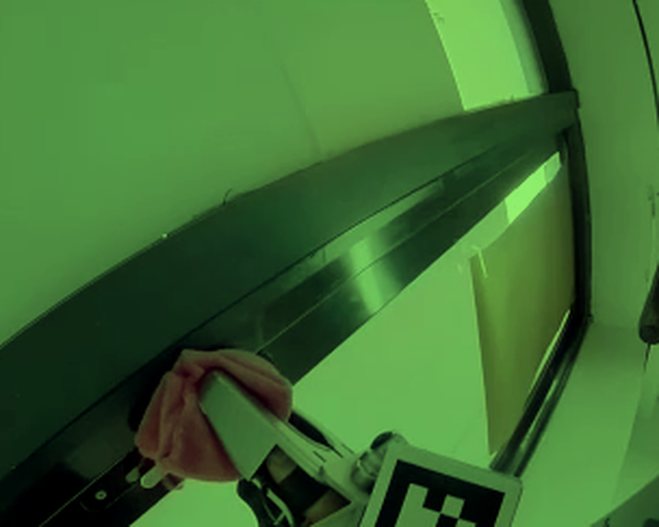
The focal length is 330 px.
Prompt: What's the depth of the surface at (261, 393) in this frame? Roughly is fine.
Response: 19 centimeters

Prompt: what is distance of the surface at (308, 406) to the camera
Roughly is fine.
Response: 32 centimeters

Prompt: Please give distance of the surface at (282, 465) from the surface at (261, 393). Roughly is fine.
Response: 5 centimeters

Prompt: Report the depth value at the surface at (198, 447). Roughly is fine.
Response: 17 centimeters

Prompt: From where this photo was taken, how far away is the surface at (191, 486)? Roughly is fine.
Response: 23 centimeters

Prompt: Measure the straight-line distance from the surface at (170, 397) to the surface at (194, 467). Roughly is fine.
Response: 5 centimeters

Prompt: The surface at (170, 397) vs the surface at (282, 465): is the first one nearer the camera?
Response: no

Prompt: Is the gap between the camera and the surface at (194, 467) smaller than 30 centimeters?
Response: yes

